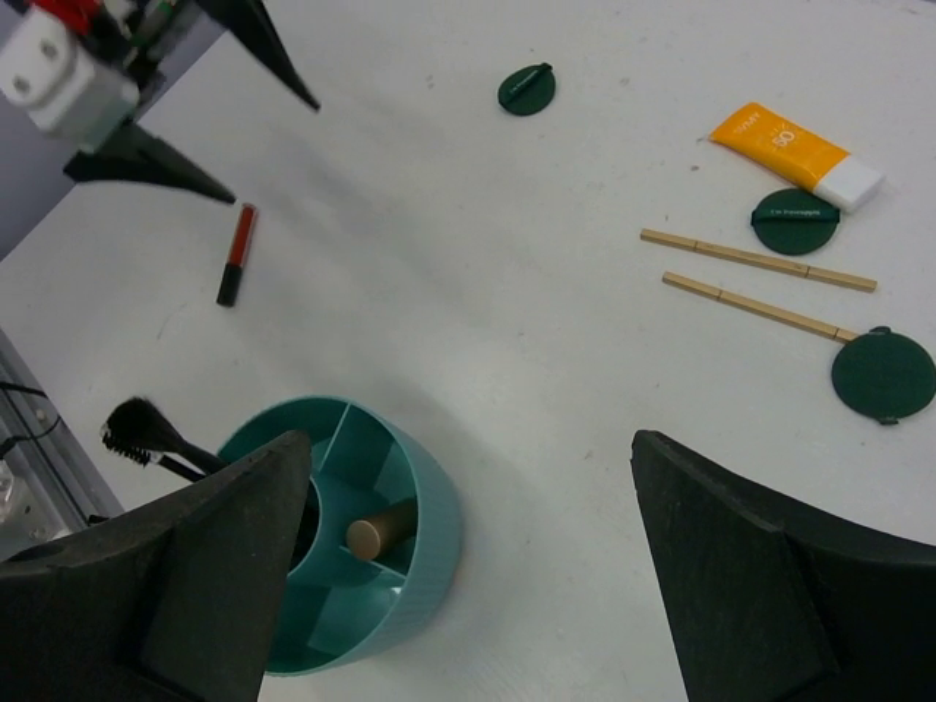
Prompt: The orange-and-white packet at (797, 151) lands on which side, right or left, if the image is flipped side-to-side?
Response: left

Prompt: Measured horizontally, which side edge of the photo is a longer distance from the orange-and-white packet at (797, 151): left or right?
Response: left

